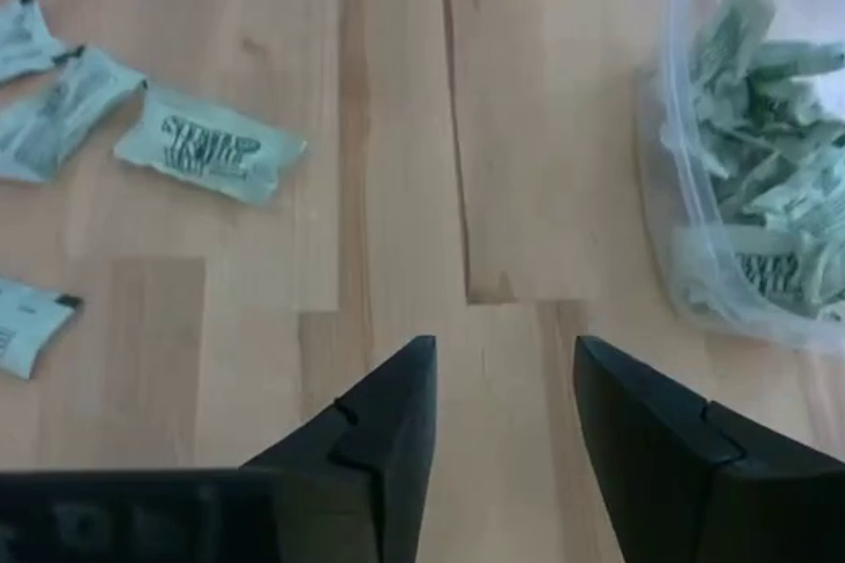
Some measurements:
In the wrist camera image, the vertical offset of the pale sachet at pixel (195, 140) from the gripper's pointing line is 3.6 centimetres up.
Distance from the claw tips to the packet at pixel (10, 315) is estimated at 15.5 centimetres.
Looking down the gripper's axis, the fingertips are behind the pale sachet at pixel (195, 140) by 9.0 centimetres.
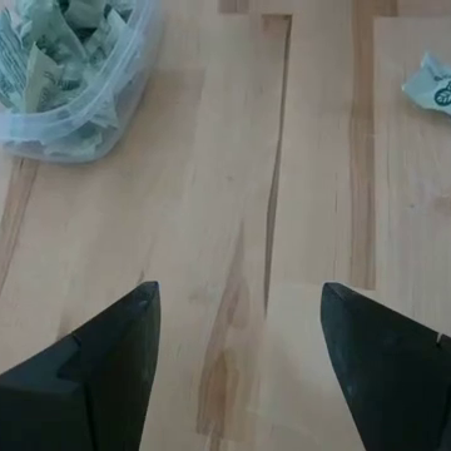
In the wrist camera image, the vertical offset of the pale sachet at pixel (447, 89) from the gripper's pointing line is 5.3 centimetres up.
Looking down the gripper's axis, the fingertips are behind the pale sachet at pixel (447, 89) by 10.7 centimetres.
